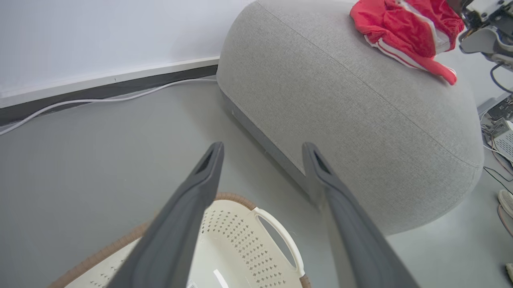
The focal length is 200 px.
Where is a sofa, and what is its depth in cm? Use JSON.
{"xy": [341, 100], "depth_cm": 30.5}
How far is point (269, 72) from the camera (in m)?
0.36
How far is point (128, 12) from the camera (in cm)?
36.5
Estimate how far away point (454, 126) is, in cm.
27.2
